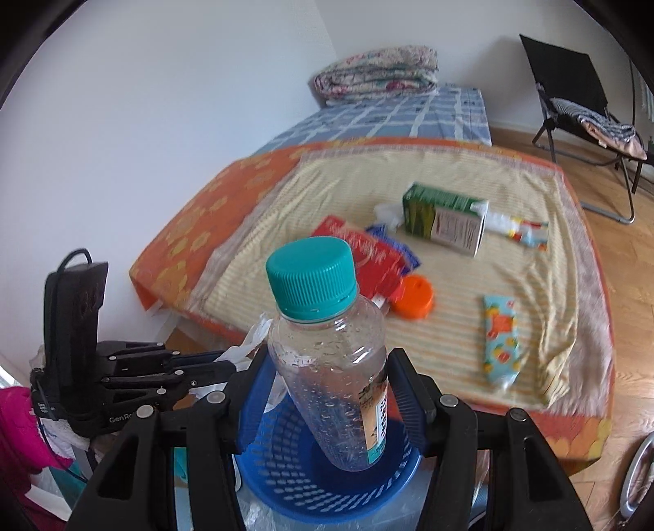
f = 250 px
| estimated width of the teal cap near <312, 279> | 1 inch. |
| max dimension of the orange lid near <416, 303> | 2 inches. |
| the orange lid near <416, 303> to the teal cap near <312, 279> dist | 8 inches. |
